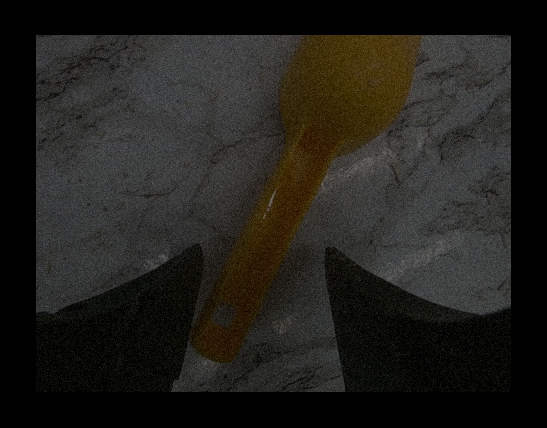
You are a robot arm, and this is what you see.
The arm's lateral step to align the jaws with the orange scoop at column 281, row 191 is 0.9 centimetres to the right.
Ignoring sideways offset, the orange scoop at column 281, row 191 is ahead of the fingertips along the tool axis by 1.8 centimetres.
